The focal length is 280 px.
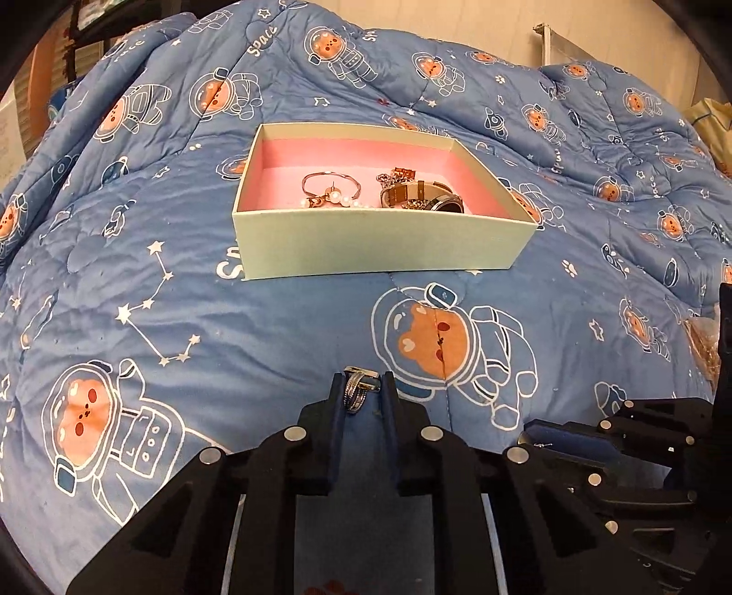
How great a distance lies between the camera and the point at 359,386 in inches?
4.80

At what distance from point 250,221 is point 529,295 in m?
0.193

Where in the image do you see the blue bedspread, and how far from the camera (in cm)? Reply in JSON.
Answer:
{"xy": [275, 321], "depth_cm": 14.0}

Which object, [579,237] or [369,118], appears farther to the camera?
[369,118]

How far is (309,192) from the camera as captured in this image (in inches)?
8.55

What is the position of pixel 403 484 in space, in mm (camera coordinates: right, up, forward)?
(10, -48, 66)

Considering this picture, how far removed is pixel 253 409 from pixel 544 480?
0.363 ft

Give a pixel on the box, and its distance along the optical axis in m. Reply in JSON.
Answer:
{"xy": [380, 250], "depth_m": 0.162}

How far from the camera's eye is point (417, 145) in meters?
0.249

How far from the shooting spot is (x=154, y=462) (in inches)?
3.13

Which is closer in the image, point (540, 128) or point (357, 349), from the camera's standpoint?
point (357, 349)

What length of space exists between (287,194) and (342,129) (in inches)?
3.31

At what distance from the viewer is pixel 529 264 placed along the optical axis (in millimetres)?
209

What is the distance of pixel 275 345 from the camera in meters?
0.131

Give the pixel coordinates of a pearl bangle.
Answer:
[331,189]

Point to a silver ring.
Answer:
(356, 390)

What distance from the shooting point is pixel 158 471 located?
7.8cm

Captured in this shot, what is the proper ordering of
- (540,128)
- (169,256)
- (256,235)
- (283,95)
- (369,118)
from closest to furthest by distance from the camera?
(256,235), (169,256), (283,95), (369,118), (540,128)

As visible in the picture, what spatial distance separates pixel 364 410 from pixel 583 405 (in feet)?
0.460

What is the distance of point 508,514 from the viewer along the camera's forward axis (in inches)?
2.02

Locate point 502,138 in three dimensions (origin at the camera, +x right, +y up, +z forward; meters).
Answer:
(0.256, 0.317, 0.408)
